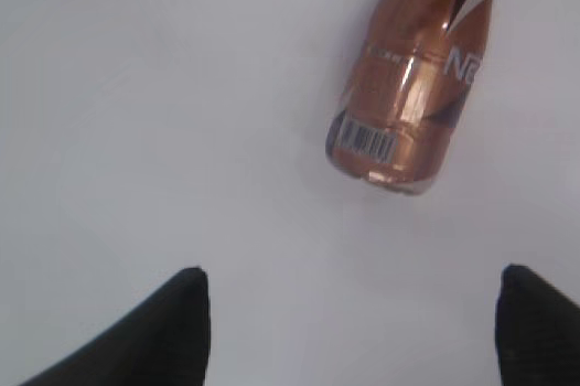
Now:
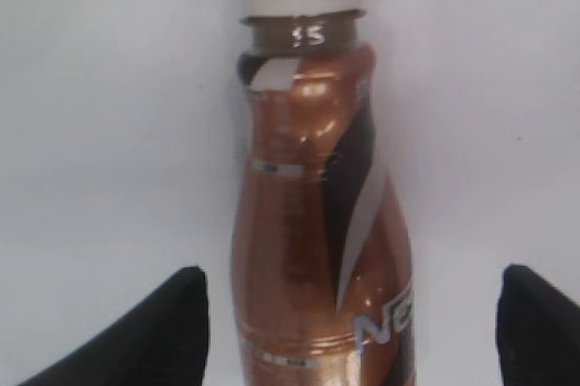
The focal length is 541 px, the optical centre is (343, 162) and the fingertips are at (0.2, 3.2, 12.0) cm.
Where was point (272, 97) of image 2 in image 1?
out of view
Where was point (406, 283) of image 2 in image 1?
[480, 55]
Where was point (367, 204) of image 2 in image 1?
out of view
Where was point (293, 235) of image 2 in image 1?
out of view
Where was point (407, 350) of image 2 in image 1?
[462, 105]
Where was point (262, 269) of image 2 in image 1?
out of view
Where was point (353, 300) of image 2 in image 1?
[456, 35]
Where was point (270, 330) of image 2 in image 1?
[399, 36]
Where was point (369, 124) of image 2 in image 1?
out of view
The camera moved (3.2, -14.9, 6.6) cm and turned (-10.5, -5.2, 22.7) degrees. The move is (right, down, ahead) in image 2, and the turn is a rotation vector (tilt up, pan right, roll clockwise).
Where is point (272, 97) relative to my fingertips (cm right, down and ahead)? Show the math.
Same point in image 1: out of view, so can't triangulate
Estimated depth ≈ 13.6 cm
Right of the camera = (x - centre x) · depth / focal length = (272 - 343) · 13.6 / 541 = -1.8 cm
Down from the camera = (y - centre y) · depth / focal length = (97 - 162) · 13.6 / 541 = -1.6 cm
From the fingertips = (right, down, depth) - fingertips = (-1.8, -1.6, 13.6) - (0.2, 3.2, 12.0) = (-2.0, -4.8, 1.6) cm
Would the fingertips close on that exact spot? no
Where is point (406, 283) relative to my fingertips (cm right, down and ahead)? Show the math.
Same point in image 1: (480, 55)
Lens distortion: small
Corrected for the turn = (480, 55) rotated by (10.5, 5.2, -22.7) degrees = (465, -115)
Disparity in y = -115 - 283 = -398 px
Pixels from centre = -115 - 162 = -277 px
Depth = (focal length · move down - pixels from centre · move ahead) / disparity = (541 · (-14.9) - (-277) · 6.6) / (-398) = (-8060.9 - (-1828.2)) / (-398) = -6232.7 / (-398) = 15.7 cm
Right of the camera = (x - centre x) · depth / focal length = (406 - 343) · 15.7 / 541 = 1.8 cm
Down from the camera = (y - centre y) · depth / focal length = (283 - 162) · 15.7 / 541 = 3.5 cm
From the fingertips = (right, down, depth) - fingertips = (1.8, 3.5, 15.7) - (0.2, 3.2, 12.0) = (1.6, 0.3, 3.7) cm
Would the fingertips close on that exact spot? no
